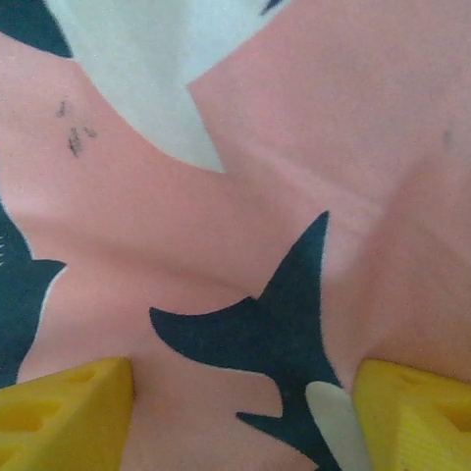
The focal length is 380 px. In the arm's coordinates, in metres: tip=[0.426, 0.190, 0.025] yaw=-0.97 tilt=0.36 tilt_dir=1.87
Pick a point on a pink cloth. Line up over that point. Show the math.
Pink cloth: at (322, 129)
Going straight down, the gripper lands at: (249, 374)
Error right in the image ~ 0.014 m
Error up in the image ~ 0.059 m
Image right, in the arm's axes = (cos(yaw), sin(yaw)) = (cos(-0.97), sin(-0.97)) = (0.565, -0.825)
Image up, in the arm's axes = (-sin(yaw), cos(yaw)) = (0.825, 0.565)
Move = error right * image right + error up * image up = 0.014 * (0.565, -0.825) + 0.059 * (0.825, 0.565) = (0.057, 0.022) m
Goal = tip + move = (0.426, 0.190) + (0.057, 0.022) = (0.483, 0.212) m
Distance to move = sqrt(0.057**2 + 0.022**2) = 0.061 m
Lined up already (within 0.02 m)? 0.061 >= 0.02, so no
